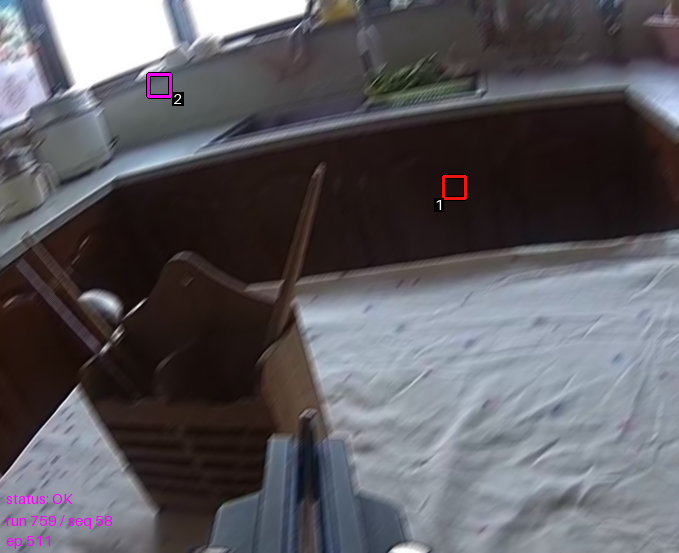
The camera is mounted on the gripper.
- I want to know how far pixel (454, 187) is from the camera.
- 1.36 metres
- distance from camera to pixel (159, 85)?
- 2.00 metres
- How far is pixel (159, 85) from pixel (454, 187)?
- 1.27 metres
